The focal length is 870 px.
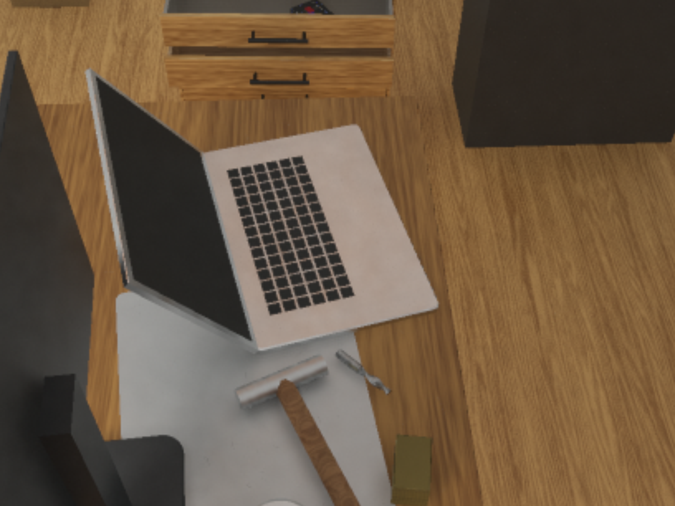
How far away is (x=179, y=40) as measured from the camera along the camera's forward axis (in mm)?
1941

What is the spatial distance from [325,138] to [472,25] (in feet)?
3.24

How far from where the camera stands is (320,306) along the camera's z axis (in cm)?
110.3

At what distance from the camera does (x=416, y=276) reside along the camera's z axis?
1134 mm

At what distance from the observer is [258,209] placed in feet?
3.95

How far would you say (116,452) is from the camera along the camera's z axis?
3.203 ft

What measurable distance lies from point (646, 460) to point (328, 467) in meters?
1.01

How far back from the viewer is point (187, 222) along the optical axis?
109.7 cm

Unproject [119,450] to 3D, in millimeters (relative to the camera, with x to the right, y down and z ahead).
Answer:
(-243, 220, 978)

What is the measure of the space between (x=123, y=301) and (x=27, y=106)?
1.343ft

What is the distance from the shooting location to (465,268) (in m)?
2.03

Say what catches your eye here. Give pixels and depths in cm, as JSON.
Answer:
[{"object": "monitor", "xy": [32, 478], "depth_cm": 67.0}, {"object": "hammer", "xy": [326, 467], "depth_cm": 95.0}, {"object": "laptop", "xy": [257, 230], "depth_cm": 118.2}, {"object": "block", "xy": [411, 470], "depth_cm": 92.8}]

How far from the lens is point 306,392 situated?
1037 millimetres

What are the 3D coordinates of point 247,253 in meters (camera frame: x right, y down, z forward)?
(-0.119, 0.001, 1.156)
